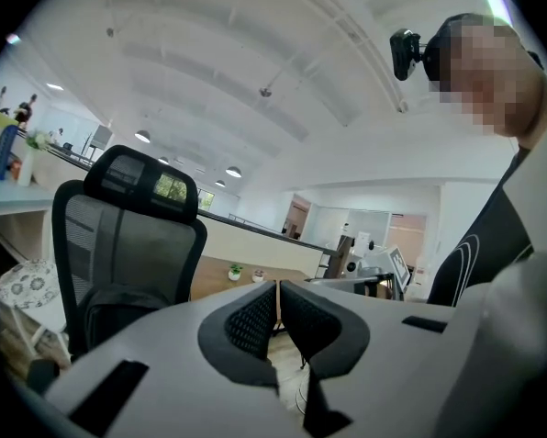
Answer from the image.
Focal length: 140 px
how far away is the spot at pixel (194, 99) from the camera in this shot
Measure in metres. -> 2.54 meters
How much distance separates the camera from the spot at pixel (376, 210) in metres? -> 3.27 meters
Find the distance between the spot at pixel (331, 174) and the camera. Measure in metres. -> 2.40 meters
Camera-to-spot at pixel (253, 86) range in metres? -> 2.16 meters
I want to know how far the spot at pixel (304, 131) is from the camera. Measure in metres. -> 3.08 meters
